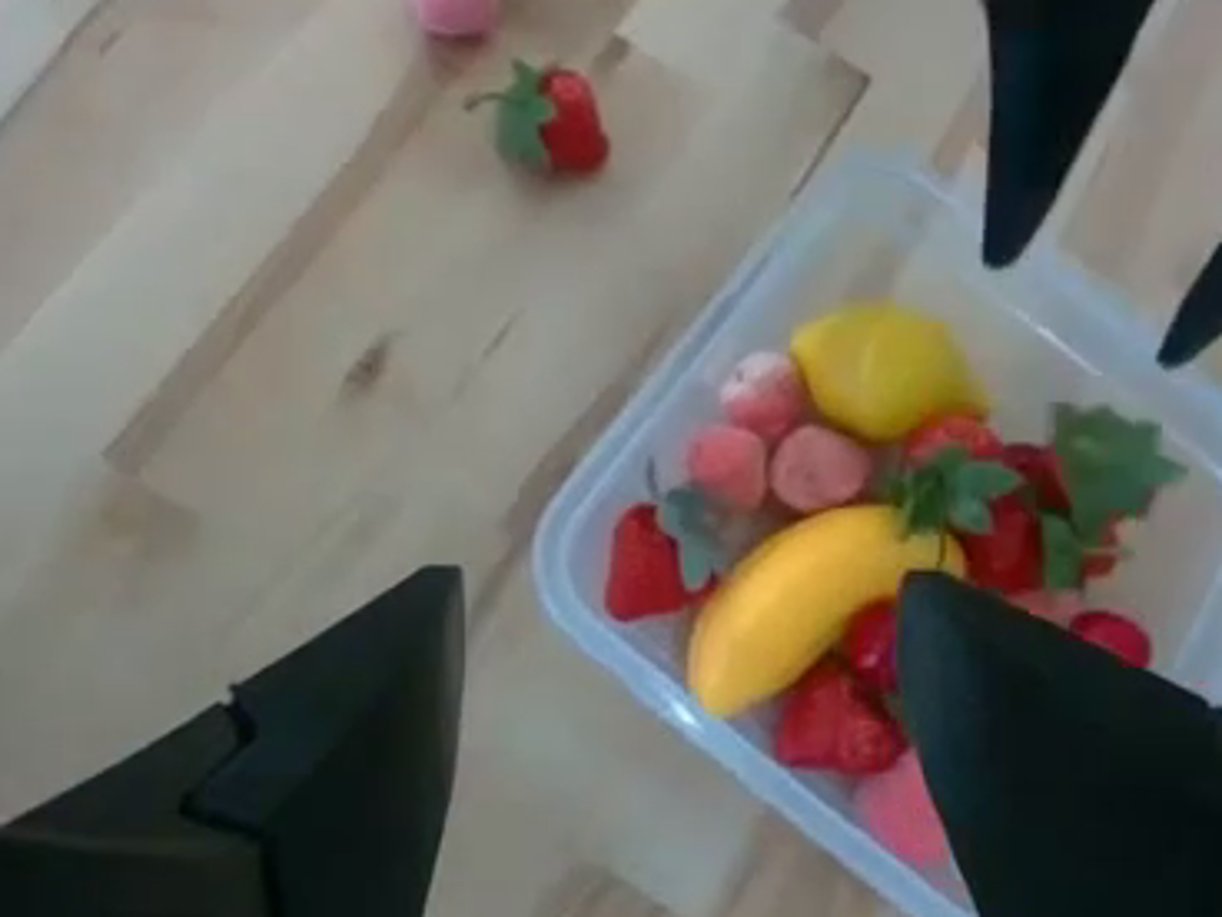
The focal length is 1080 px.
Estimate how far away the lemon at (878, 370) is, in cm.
32.5
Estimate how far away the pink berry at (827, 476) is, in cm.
32.5
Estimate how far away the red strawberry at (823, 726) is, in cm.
28.6
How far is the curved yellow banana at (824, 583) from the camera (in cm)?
30.8
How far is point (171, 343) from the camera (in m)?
0.328
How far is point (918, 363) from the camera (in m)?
0.321
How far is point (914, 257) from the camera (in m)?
0.379
